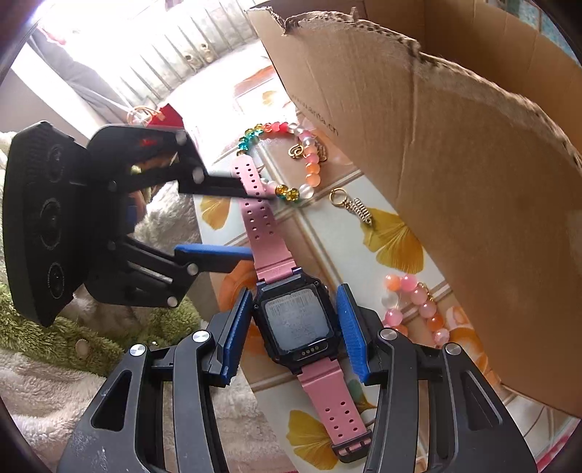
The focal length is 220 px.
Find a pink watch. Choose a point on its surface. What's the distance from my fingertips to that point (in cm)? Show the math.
Where the fingertips would meet: at (299, 299), depth: about 12.9 cm
Pink watch: at (294, 312), depth: about 12.0 cm
Ahead = object depth - fingertip depth = 12.0 - 12.9 = -0.9 cm
Right of the fingertips: about -0.3 cm
Down from the fingertips: about 0.5 cm
Total distance = sqrt(ahead^2 + right^2 + down^2) = sqrt((-0.9)^2 + (-0.3)^2 + 0.5^2) = 1.1 cm
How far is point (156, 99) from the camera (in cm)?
178.4
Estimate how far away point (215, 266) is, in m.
0.13
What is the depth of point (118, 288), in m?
0.09
